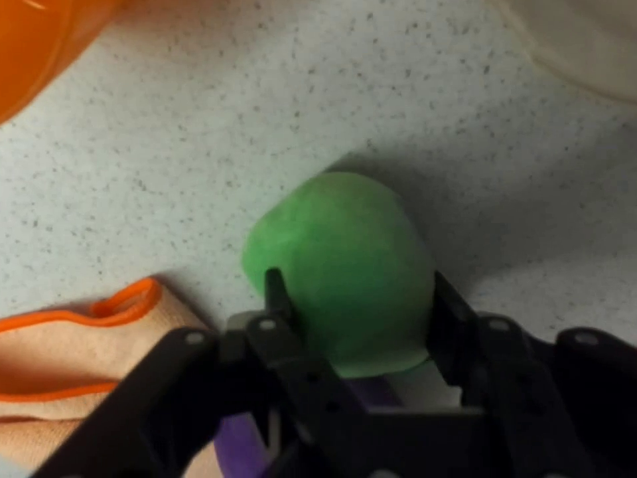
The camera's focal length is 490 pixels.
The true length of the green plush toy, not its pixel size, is 2.7 inches.
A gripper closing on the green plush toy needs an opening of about 1.9 inches.
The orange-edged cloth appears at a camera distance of 9.2 inches.
